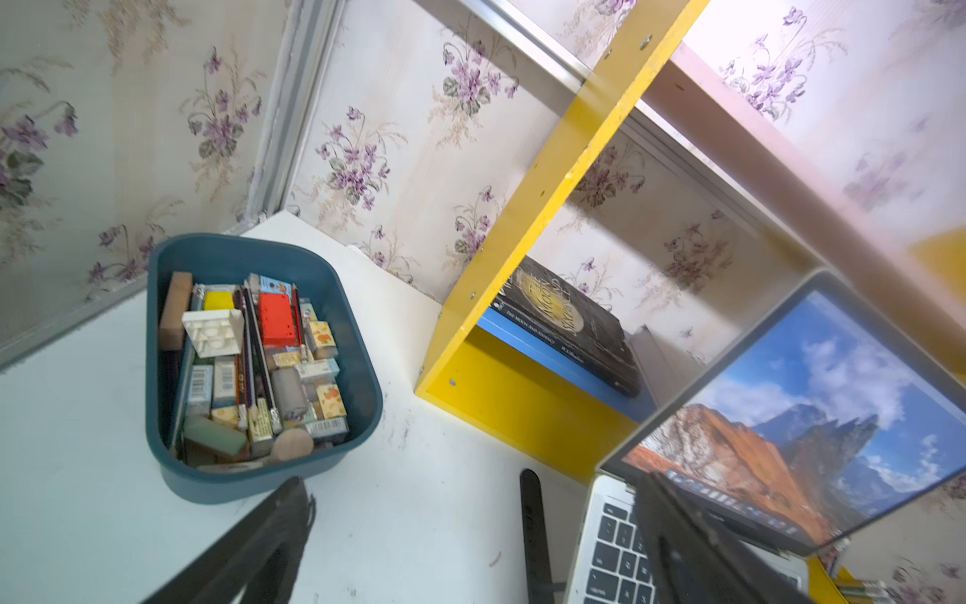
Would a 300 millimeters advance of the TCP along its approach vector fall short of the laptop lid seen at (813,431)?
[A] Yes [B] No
B
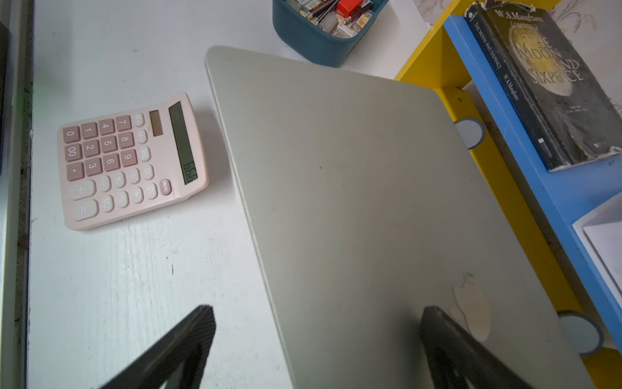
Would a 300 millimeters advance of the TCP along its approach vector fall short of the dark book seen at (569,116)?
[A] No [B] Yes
A
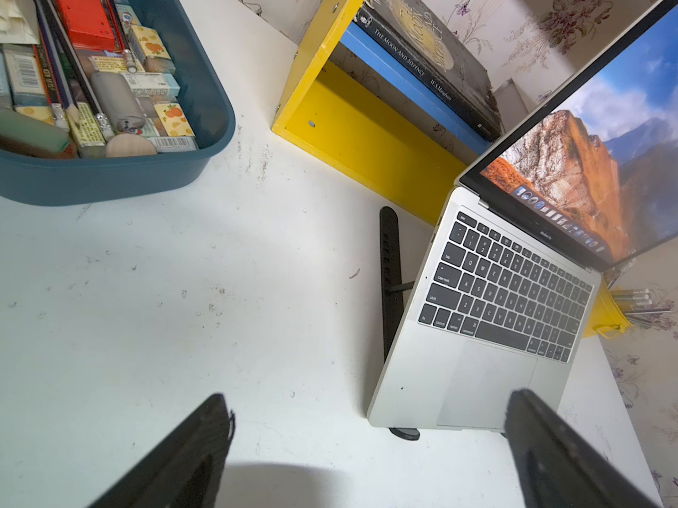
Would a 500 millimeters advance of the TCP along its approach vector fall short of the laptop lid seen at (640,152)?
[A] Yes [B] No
B
